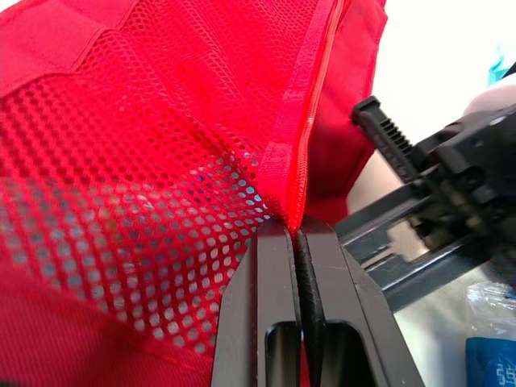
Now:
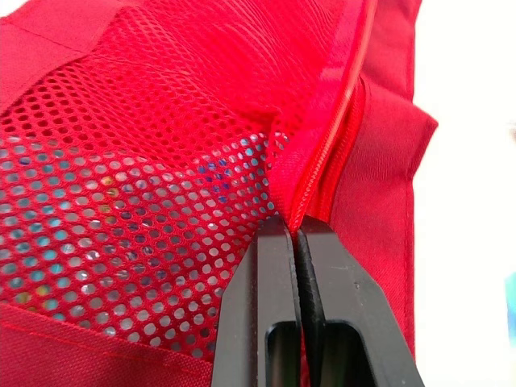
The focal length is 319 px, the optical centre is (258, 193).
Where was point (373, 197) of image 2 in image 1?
hidden
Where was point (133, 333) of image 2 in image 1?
on the gripper
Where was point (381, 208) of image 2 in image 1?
hidden
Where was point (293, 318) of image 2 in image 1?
on the gripper
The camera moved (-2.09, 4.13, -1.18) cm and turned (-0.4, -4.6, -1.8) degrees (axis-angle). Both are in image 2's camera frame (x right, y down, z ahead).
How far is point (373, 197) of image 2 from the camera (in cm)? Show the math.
Same point in image 1: hidden, so can't triangulate
Estimated depth ≈ 11.0 cm
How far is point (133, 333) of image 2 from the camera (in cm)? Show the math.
Same point in image 1: it moves with the camera, so can't triangulate
Estimated depth ≈ 7.7 cm
